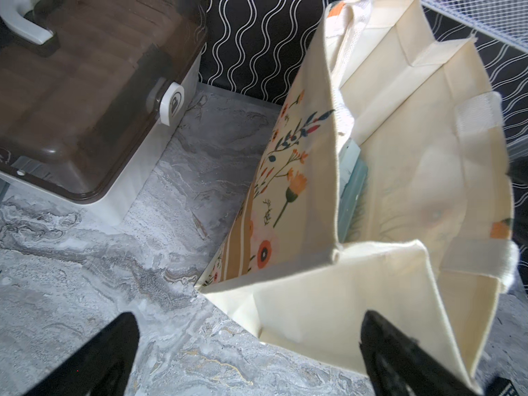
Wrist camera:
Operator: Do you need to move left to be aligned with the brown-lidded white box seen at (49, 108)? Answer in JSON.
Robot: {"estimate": true}
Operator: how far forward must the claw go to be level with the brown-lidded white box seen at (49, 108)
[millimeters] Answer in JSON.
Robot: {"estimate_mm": 149}
